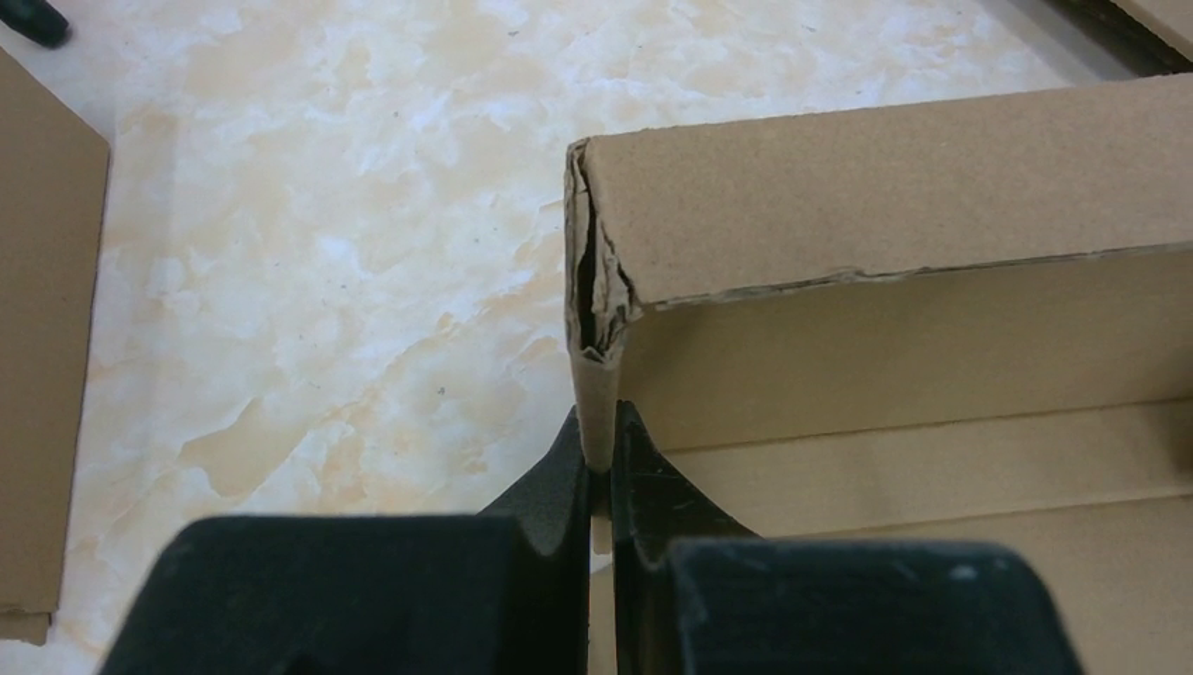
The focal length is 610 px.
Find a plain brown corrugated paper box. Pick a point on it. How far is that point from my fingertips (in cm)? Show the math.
Where the fingertips would meet: at (606, 416), depth ≈ 14.9 cm
Plain brown corrugated paper box: at (51, 148), depth ≈ 21.7 cm
Ahead = object depth − fingertip depth = 21.7 − 14.9 = 6.8 cm
Right of the fingertips ≈ -20.0 cm
Down from the fingertips ≈ -8.8 cm
Total distance = √(ahead² + right² + down²) = √(6.8² + (-20.0)² + (-8.8)²) = 22.9 cm
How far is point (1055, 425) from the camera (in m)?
0.19
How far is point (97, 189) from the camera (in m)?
0.24
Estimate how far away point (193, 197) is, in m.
0.24
